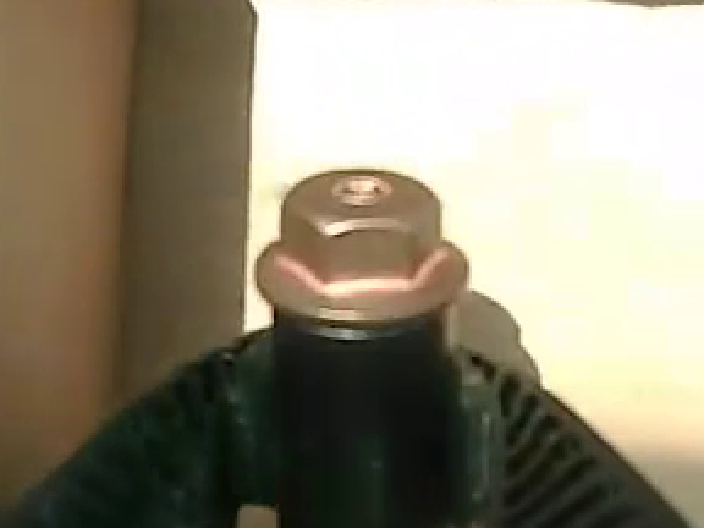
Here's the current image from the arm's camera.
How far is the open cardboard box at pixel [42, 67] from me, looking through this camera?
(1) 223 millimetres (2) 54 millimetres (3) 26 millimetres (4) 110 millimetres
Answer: 4
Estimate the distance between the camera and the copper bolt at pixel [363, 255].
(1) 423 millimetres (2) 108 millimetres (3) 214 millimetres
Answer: 2
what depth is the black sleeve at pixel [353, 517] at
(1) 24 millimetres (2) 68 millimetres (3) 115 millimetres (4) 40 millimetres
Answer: 3
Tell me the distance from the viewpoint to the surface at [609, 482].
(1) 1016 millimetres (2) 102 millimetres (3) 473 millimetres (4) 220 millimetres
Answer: 2
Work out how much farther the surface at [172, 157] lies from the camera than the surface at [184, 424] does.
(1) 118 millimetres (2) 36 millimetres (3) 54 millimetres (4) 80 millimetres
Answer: 2
